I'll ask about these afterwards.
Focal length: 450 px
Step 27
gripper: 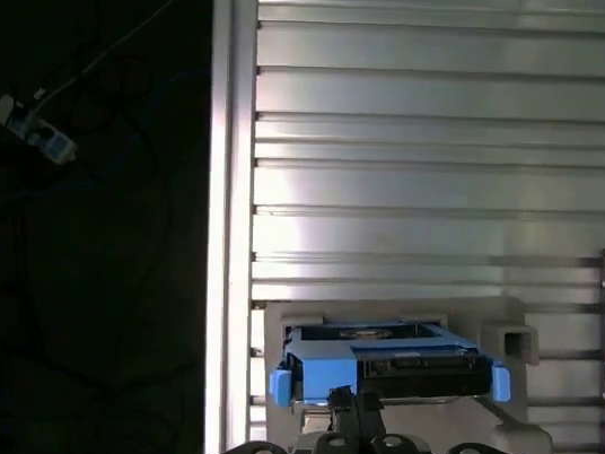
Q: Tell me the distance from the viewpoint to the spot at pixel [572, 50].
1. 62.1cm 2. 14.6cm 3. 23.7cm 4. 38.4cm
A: 4.
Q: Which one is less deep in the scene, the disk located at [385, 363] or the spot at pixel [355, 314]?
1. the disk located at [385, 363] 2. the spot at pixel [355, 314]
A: 1.
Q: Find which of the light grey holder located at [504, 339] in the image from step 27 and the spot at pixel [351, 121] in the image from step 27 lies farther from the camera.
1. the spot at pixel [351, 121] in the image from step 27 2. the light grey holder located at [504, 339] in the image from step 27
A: 1.
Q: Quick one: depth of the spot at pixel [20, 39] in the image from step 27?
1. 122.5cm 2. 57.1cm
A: 1.
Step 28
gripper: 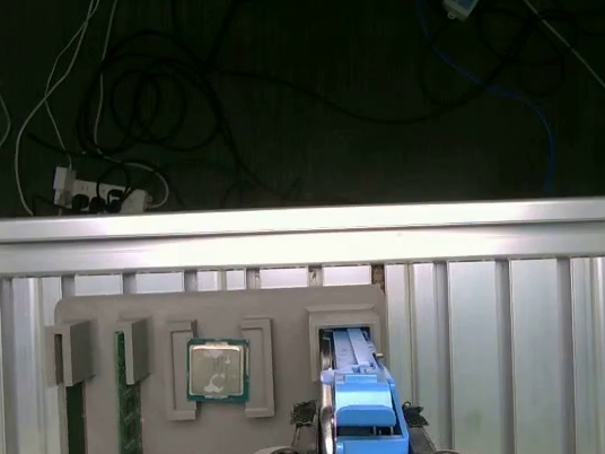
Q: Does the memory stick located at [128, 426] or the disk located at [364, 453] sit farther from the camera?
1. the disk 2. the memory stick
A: 2.
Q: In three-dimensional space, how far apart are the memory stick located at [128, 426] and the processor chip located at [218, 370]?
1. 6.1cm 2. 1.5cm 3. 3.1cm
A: 1.
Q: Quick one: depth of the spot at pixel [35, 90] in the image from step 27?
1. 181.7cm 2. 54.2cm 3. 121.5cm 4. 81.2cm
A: 3.
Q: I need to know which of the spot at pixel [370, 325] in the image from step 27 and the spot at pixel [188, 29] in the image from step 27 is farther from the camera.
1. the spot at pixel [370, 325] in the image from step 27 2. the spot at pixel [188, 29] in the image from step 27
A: 2.
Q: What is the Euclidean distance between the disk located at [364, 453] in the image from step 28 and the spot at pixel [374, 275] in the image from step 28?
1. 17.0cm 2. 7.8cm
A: 1.
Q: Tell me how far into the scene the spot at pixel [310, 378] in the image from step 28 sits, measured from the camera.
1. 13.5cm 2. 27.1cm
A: 2.
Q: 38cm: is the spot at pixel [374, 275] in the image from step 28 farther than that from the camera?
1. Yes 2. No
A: 2.
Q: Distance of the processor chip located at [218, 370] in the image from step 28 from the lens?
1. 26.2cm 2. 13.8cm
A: 1.
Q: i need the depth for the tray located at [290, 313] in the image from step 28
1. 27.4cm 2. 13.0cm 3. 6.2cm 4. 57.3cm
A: 1.
